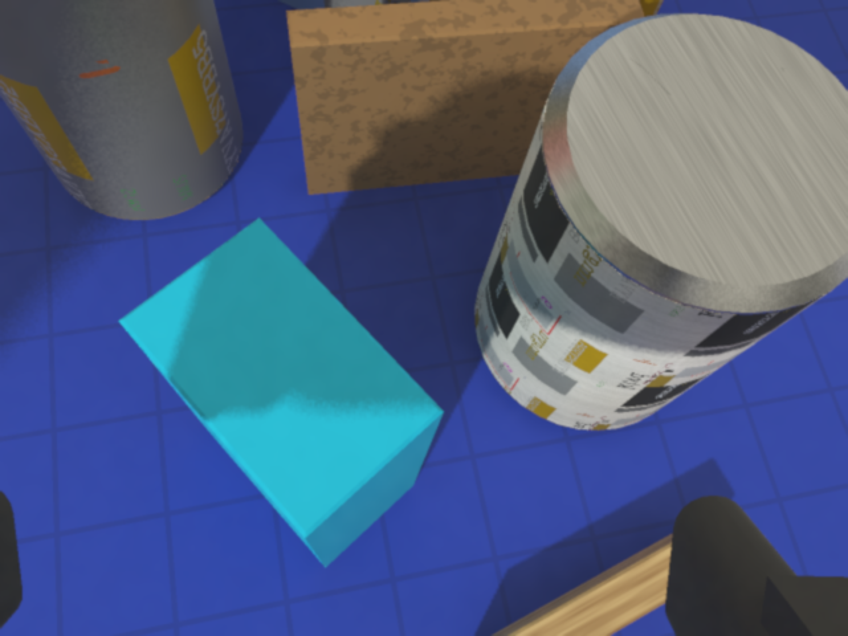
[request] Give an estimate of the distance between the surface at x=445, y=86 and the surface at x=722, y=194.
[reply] Approx. 0.099 m
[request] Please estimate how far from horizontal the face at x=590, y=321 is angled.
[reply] Approx. 90°
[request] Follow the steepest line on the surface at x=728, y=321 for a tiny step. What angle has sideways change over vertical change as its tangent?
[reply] Approx. 0°
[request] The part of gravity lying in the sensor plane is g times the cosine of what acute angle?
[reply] Approx. 68°
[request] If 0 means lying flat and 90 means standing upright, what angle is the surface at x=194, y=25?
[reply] Approx. 90°
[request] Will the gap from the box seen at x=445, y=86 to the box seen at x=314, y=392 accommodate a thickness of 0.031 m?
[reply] Yes
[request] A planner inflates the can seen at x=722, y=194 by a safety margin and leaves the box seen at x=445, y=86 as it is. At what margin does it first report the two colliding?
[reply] Approx. 0.023 m
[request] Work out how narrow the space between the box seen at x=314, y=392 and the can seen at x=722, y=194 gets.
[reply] Approx. 0.042 m
